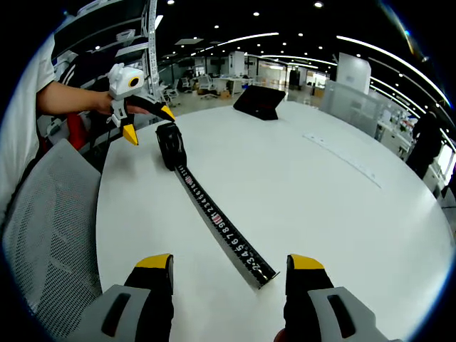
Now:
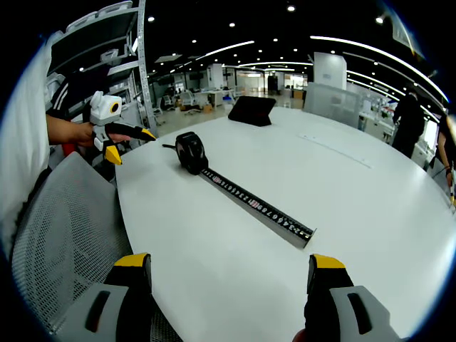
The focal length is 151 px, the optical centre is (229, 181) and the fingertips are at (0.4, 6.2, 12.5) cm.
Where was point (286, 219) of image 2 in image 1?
[247, 248]
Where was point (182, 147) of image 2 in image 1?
[160, 139]
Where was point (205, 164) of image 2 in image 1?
[183, 159]
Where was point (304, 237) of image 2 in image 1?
[262, 277]
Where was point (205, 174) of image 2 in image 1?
[180, 172]
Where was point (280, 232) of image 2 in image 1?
[236, 263]
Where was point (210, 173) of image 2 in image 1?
[185, 171]
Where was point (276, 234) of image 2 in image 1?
[232, 264]
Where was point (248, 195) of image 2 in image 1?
[213, 207]
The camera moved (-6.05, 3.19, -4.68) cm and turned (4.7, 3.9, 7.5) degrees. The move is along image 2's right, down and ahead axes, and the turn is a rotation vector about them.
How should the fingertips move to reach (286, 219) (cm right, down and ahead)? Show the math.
Match in image 1: (247, 248)
Lens distortion: small
Corrected for the turn = (247, 248) rotated by (-4.7, -3.9, -7.5) degrees = (247, 260)
Shift in y = 260 − 219 = 41 px
Pixels from centre = 260 − 181 = 79 px
Depth = (focal length × move down − pixels from centre × move ahead) ÷ shift = (151 × 3.19 − 79 × (-4.68)) ÷ 41 = (481.69 − (-369.72)) ÷ 41 = 851.41 ÷ 41 = 20.8 cm
Right of the camera ≈ 8.4 cm
Down from the camera ≈ 5.6 cm
Offset = (right, down, depth) − fingertips = (8.4, 5.6, 20.8) − (0.4, 6.2, 12.5) = (8.0, -0.6, 8.3) cm
Is that point where the fingertips would close? no
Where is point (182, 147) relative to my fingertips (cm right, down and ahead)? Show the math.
Match in image 1: (160, 139)
Lens distortion: too large to triangulate
Estimated depth ≈ 31.1 cm
Right of the camera ≈ -10.2 cm
Down from the camera ≈ -7.3 cm
Offset = (right, down, depth) − fingertips = (-10.2, -7.3, 31.1) − (0.4, 6.2, 12.5) = (-10.6, -13.5, 18.6) cm
Is that point where the fingertips would close? no
